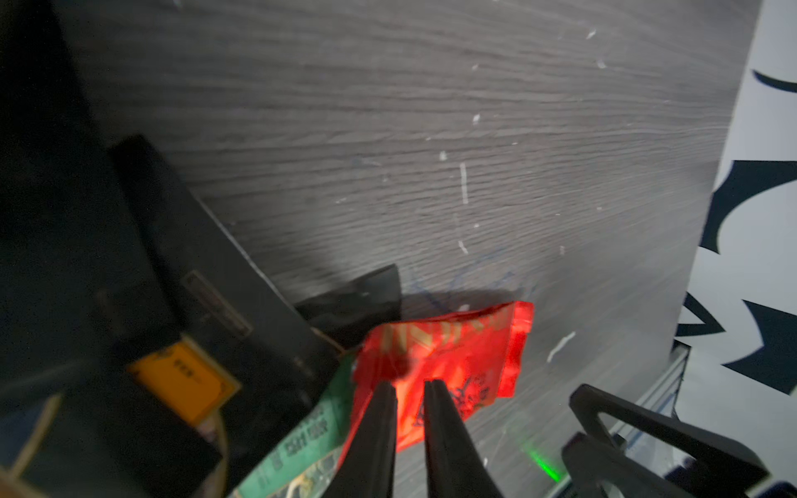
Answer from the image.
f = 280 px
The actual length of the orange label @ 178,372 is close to 19 mm.
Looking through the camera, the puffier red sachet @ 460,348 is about 115 mm away.
